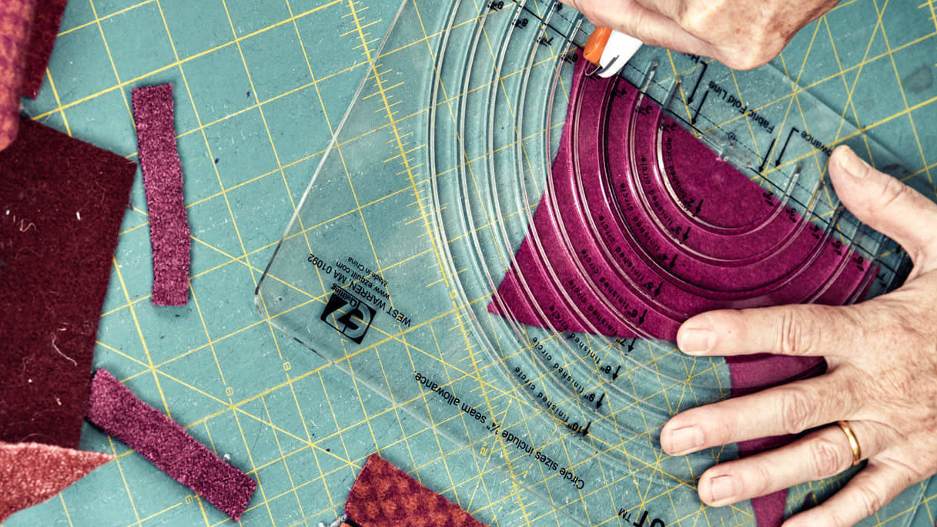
length the pink wool scrap at (162, 193) please
A) 9 cm B) 5 cm C) 15 cm
=> A) 9 cm
How far away from the viewer does the pink wool scrap at (162, 193) sit?
A) 10 cm B) 42 cm C) 20 cm
=> B) 42 cm
